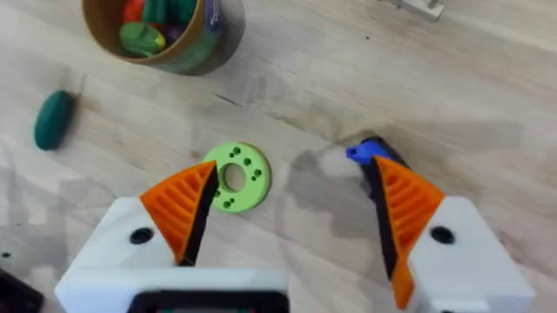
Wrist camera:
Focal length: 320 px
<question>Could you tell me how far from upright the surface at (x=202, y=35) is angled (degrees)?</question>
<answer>3</answer>
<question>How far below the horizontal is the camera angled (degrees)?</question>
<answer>78</answer>
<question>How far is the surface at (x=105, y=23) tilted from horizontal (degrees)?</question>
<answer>77</answer>
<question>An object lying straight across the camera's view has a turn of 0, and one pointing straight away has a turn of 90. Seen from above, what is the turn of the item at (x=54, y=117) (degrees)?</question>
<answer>68</answer>
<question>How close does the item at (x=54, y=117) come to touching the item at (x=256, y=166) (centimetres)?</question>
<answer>21</answer>
